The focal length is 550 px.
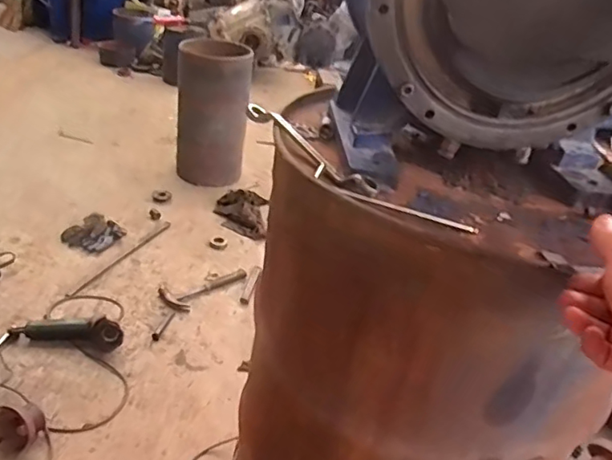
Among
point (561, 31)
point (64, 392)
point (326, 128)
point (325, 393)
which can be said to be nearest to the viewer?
point (561, 31)

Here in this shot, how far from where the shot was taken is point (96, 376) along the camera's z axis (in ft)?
4.775

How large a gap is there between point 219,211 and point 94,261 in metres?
0.569

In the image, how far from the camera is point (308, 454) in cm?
77.7

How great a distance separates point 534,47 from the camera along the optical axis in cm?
62.6

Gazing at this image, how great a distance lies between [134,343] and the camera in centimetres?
156.4

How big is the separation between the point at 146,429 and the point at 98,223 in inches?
37.20

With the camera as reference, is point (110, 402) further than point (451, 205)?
Yes

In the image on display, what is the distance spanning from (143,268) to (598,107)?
1515 millimetres

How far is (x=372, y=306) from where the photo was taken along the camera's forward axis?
2.008 ft

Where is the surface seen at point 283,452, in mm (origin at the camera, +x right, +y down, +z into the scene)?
(-36, 348, 828)

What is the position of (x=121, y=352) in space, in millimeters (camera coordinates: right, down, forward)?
(-536, 357, 1516)

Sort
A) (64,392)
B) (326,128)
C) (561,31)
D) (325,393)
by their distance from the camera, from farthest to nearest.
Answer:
(64,392), (326,128), (325,393), (561,31)

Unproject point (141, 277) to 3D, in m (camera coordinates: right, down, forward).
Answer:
(-0.569, 0.166, 1.833)

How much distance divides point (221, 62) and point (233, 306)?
3.348 feet

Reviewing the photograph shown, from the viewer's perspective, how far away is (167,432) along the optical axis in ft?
4.369

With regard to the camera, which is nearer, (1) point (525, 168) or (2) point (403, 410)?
(2) point (403, 410)

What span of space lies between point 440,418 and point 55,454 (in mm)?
994

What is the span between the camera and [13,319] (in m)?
1.597

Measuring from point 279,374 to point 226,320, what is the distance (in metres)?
0.967

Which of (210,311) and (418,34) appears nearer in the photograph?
(418,34)

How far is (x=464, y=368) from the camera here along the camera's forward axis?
1.968 ft

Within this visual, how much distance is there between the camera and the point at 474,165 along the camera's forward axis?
75.3 cm
